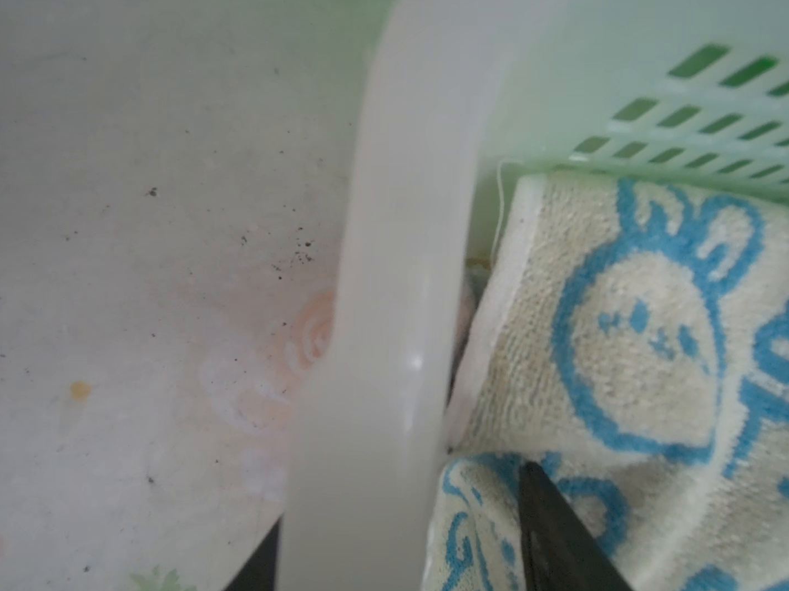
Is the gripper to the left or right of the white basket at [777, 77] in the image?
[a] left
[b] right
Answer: a
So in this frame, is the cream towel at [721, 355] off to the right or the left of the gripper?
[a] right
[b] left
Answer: a
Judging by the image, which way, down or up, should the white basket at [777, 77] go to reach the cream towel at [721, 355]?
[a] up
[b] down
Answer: b
